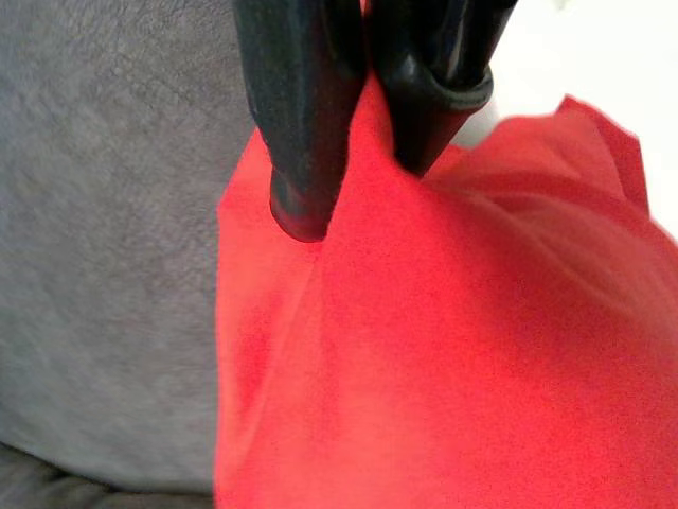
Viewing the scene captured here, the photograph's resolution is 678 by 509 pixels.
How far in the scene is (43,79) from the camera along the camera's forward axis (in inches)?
8.01

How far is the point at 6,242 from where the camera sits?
238 mm

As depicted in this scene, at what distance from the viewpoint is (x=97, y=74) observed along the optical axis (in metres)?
0.196

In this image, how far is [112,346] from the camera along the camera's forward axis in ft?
0.723

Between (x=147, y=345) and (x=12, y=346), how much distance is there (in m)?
0.124

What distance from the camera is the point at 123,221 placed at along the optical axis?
0.668 feet

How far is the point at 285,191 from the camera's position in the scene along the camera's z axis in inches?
2.80

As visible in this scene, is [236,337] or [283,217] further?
[236,337]

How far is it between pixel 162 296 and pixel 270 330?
12.2cm

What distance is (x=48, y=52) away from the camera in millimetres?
201

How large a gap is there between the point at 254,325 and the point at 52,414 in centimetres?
23.6

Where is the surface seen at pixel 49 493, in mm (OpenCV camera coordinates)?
(-177, 144, 250)

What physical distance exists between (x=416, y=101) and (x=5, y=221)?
0.268 metres

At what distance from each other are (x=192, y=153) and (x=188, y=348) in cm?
9.5

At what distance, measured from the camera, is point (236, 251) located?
118 mm

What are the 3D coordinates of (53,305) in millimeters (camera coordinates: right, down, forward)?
(-163, 29, 232)

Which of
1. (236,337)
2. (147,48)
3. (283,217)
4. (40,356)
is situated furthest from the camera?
(40,356)

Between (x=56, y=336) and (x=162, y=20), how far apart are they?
0.181 m

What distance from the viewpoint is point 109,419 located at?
0.235m

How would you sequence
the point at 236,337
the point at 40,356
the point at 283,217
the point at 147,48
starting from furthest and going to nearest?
the point at 40,356
the point at 147,48
the point at 236,337
the point at 283,217

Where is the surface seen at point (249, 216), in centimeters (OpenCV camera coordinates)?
(-2.6, -1.0, 11.6)

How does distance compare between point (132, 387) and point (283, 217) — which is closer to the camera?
point (283, 217)

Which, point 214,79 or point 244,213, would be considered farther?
point 214,79
